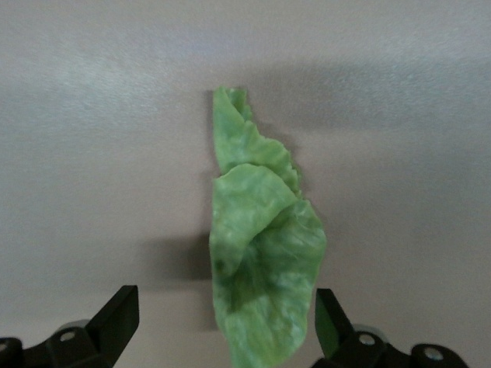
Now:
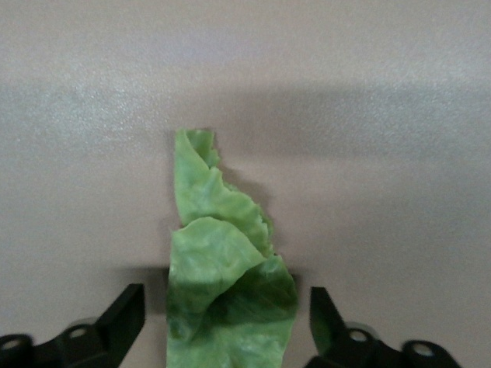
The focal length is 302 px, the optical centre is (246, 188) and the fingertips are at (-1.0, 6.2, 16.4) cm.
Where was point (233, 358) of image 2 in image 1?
[269, 292]
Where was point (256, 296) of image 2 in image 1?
[288, 236]
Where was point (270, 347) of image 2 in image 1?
[301, 283]
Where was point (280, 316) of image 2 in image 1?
[309, 254]
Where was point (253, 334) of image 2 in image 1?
[286, 271]
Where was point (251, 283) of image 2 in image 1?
[284, 224]
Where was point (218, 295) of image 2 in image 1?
[256, 233]
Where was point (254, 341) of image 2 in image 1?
[287, 278]
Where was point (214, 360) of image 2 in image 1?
[253, 293]
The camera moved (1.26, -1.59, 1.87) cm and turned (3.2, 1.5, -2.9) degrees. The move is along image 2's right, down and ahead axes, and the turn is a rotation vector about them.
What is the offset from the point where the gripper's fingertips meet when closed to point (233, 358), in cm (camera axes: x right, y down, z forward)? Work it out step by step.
In image 1: (269, 292)
Lens distortion: small
Corrected for the turn = (269, 292) rotated by (-3.2, -1.5, 2.9) degrees = (256, 312)
Disparity in y = 312 - 358 = -46 px
Pixels from centre = 312 - 188 = 124 px
Depth = (focal length * move down - pixels from centre * move ahead) / disparity = (302 * (-1.59) - 124 * 1.87) / (-46) = (-480.18 - 231.88) / (-46) = -712.06 / (-46) = 15.5 cm
Right of the camera = (x - centre x) * depth / focal length = (233 - 246) * 15.5 / 302 = -0.7 cm
Down from the camera = (y - centre y) * depth / focal length = (358 - 188) * 15.5 / 302 = 8.7 cm
Offset = (right, down, depth) - fingertips = (-0.7, 8.7, 15.5) - (-1.0, 6.2, 16.4) = (0.3, 2.5, -0.9) cm
Between the fingers? no
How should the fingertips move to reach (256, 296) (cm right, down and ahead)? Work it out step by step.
In image 1: (288, 236)
Lens distortion: small
Corrected for the turn = (288, 236) rotated by (-3.2, -1.5, 2.9) degrees = (277, 255)
Disparity in y = 255 - 296 = -41 px
Pixels from centre = 255 - 188 = 67 px
Depth = (focal length * move down - pixels from centre * move ahead) / disparity = (302 * (-1.59) - 67 * 1.87) / (-41) = (-480.18 - 125.29) / (-41) = -605.47 / (-41) = 14.8 cm
Right of the camera = (x - centre x) * depth / focal length = (256 - 246) * 14.8 / 302 = 0.5 cm
Down from the camera = (y - centre y) * depth / focal length = (296 - 188) * 14.8 / 302 = 5.3 cm
Offset = (right, down, depth) - fingertips = (0.5, 5.3, 14.8) - (-1.0, 6.2, 16.4) = (1.5, -0.9, -1.6) cm
Between the fingers? maybe
